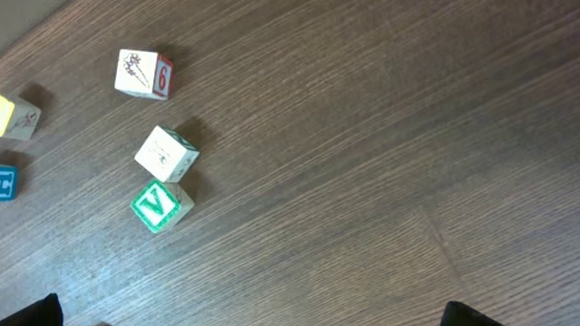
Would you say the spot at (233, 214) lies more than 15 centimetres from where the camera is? Yes
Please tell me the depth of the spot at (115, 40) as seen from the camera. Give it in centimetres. 31.1
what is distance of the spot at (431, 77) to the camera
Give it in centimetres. 28.5
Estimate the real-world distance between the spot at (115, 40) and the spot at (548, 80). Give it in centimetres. 31.9
